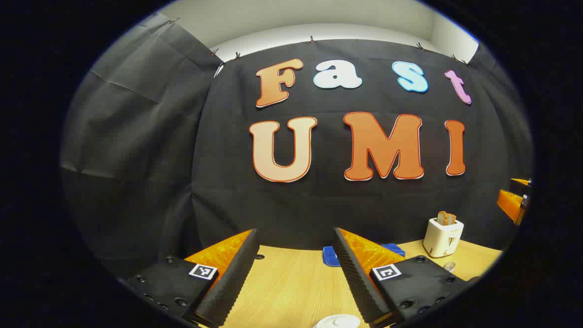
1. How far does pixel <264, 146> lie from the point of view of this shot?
Approx. 756mm.
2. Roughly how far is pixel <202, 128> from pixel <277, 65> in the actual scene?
Approx. 599mm.
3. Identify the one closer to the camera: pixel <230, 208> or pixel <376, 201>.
Pixel <376, 201>.
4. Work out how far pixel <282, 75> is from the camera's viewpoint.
Approx. 758mm.
